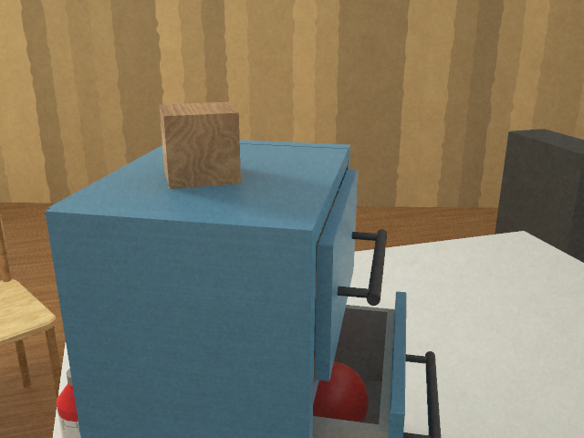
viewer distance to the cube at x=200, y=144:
18.4 in
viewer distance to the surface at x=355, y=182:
23.0 in
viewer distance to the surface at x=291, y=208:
16.8 in
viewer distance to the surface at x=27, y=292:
78.2 in
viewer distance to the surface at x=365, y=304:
46.9 in
